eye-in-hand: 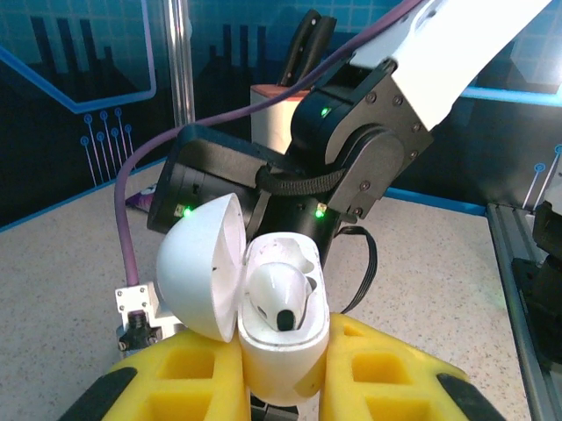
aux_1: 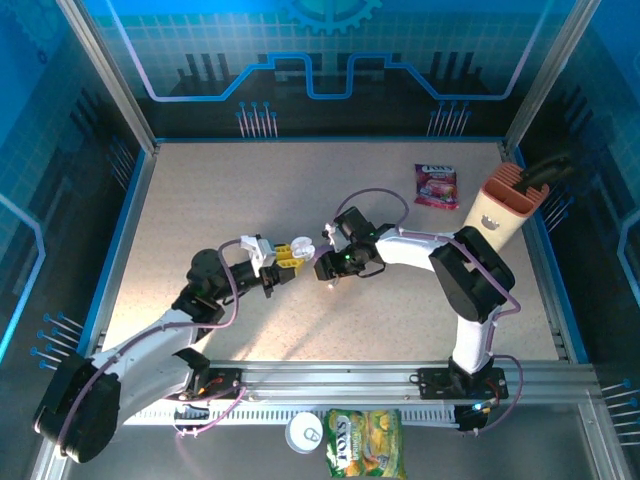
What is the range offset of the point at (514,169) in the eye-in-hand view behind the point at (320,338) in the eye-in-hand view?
Close to 0.572m.
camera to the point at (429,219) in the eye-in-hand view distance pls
I'd say 0.611m.
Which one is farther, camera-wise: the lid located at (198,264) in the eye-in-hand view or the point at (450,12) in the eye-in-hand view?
It's the point at (450,12) in the eye-in-hand view.
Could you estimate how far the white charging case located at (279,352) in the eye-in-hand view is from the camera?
Approximately 0.065m.
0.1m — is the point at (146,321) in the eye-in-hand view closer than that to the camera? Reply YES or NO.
NO
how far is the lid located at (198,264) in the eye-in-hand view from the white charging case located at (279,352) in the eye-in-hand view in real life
Straight line: 0.023m.
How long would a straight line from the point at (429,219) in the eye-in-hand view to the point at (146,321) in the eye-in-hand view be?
Around 0.532m.
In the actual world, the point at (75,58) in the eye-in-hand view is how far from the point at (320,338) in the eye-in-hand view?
Approximately 0.721m.
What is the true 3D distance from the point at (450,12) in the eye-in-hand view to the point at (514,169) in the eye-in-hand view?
Roughly 0.575m in a straight line.
